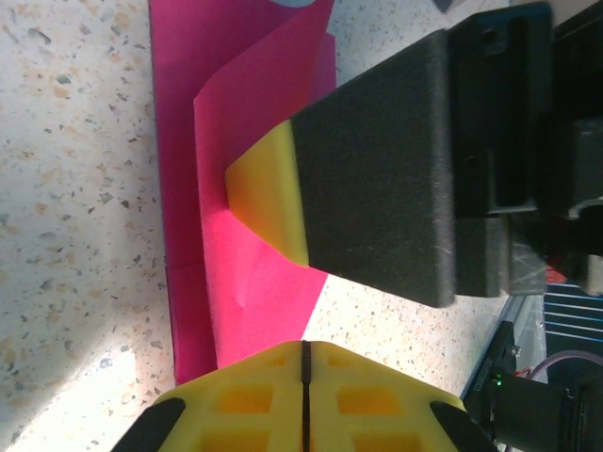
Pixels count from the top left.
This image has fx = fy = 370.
The estimated depth of the spot at x=161, y=178 from the camera is 0.114 m.
Between the spot at x=210, y=382 and the spot at x=44, y=377, the one lying at greater depth is the spot at x=44, y=377.
The scene depth at the spot at x=437, y=243 is 0.079 m.
By my estimate, the spot at x=338, y=228 is 0.086 m from the camera.
Relative to the camera, the spot at x=490, y=241 sits at a depth of 0.084 m.
The spot at x=254, y=405 lies at roughly 0.072 m from the camera.
